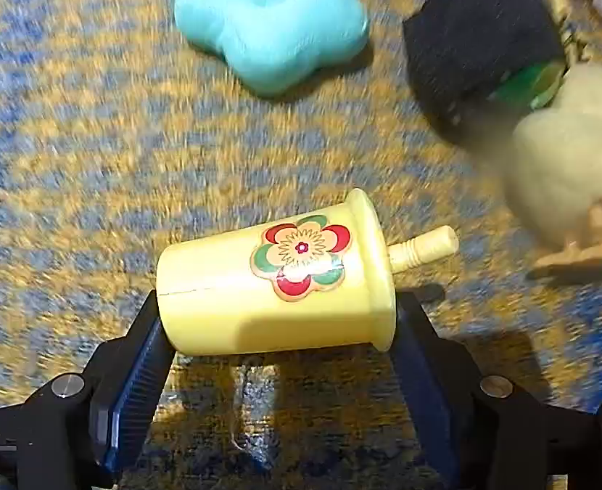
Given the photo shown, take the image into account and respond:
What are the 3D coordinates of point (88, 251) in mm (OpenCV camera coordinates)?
(-76, 4, 148)

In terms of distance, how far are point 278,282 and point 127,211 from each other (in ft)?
0.27

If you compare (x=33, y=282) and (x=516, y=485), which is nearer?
(x=516, y=485)

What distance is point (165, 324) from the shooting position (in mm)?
101

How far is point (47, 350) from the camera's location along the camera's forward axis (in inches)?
5.51

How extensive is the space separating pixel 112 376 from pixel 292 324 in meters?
0.04

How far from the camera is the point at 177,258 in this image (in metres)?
0.10

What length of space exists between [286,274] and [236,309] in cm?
1.4

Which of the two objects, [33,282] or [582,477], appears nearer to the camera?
[582,477]

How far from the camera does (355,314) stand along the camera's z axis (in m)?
0.10

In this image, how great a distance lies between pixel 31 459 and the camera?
0.06 metres

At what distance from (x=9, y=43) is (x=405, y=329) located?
0.22 metres

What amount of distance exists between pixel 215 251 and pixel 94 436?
0.05 metres

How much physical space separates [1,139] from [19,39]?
0.06 meters

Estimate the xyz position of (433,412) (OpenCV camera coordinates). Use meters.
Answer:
(0.024, 0.032, 0.076)

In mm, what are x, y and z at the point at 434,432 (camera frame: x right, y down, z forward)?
(25, 35, 75)

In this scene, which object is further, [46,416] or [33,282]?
[33,282]

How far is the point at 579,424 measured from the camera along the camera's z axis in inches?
2.69

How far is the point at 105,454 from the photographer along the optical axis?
0.06 m

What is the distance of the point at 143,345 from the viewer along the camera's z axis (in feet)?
0.30

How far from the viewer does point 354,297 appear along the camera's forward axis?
9.5 cm
